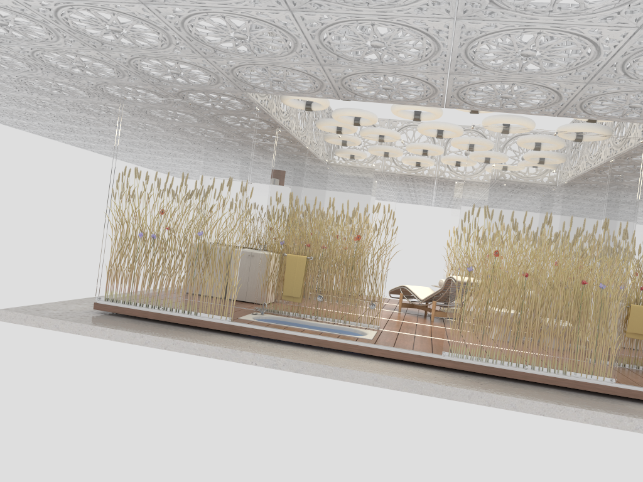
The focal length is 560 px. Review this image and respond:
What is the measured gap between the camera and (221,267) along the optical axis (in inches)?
264

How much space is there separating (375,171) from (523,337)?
2.94 m

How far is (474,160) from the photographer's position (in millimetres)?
6175

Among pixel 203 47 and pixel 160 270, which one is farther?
pixel 160 270

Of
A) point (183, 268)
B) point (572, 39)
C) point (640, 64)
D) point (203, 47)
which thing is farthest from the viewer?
point (640, 64)

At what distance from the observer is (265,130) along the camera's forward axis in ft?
30.3

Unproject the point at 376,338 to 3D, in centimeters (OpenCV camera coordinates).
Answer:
(67, 120, 682)

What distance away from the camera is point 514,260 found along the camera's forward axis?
239 inches

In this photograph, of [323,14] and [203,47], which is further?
[203,47]

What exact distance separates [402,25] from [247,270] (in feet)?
17.2

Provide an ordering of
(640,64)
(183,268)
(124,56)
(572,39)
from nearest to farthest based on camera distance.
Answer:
(572,39) → (124,56) → (183,268) → (640,64)

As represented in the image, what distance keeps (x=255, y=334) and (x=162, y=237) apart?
5.44 feet

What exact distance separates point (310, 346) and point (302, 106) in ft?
11.8

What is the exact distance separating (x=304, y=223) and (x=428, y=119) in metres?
2.29

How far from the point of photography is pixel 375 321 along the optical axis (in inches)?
299

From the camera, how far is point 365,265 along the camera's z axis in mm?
7628

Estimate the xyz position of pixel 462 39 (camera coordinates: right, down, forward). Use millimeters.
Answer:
(1094, -1562, 4321)

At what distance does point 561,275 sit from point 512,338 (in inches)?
33.8

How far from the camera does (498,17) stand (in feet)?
12.6

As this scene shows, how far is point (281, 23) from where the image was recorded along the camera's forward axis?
14.7 feet

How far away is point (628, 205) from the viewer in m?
5.87

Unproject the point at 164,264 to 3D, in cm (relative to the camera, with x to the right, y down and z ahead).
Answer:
(-192, 29, 683)

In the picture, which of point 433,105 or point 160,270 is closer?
point 433,105
